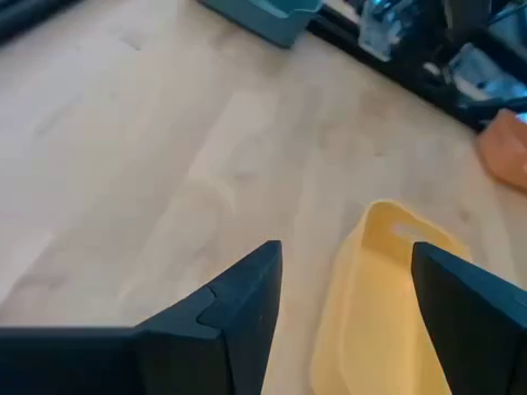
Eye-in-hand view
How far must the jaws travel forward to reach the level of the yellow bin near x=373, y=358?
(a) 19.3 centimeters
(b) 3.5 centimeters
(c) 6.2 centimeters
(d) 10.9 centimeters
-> (d)
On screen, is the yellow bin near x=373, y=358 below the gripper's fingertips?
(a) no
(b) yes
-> (b)
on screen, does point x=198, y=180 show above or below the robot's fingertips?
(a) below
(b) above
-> (b)
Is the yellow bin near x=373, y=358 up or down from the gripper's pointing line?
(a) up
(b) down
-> (b)
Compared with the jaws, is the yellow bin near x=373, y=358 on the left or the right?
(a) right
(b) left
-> (a)
